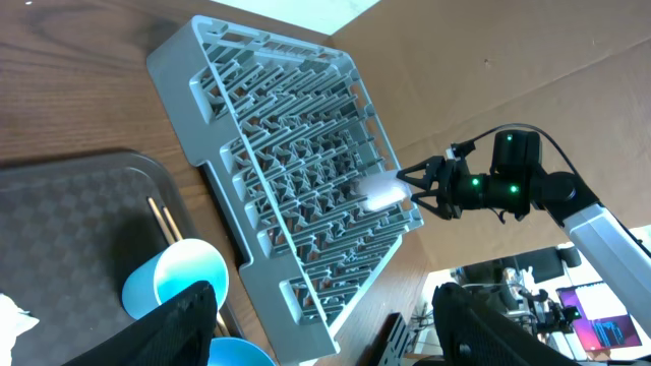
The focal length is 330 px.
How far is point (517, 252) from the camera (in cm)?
93.3
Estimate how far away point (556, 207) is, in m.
0.46
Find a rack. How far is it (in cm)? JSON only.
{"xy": [286, 153], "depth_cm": 59.9}
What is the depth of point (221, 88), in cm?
40.2
